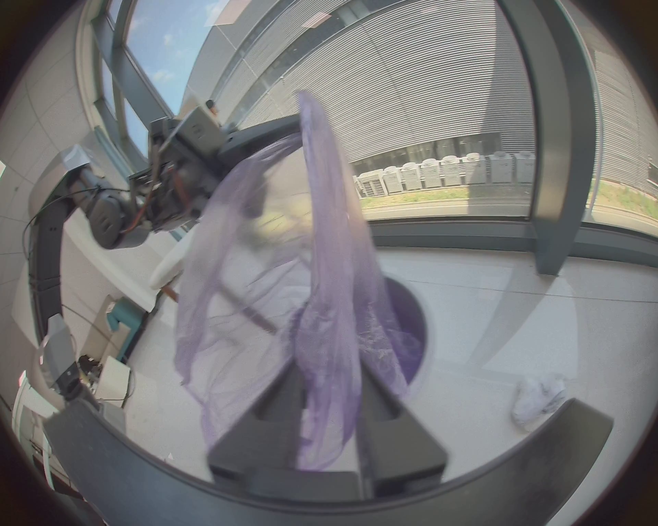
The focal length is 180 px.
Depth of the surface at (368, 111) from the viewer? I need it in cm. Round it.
40 centimeters, roughly.
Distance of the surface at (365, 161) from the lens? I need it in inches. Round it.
21 inches, roughly.
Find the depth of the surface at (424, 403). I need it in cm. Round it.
Around 28 centimeters.
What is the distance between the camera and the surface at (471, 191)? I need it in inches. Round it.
Around 16 inches.
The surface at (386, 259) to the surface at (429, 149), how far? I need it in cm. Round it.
Close to 38 centimeters.
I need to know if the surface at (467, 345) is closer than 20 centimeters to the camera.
No
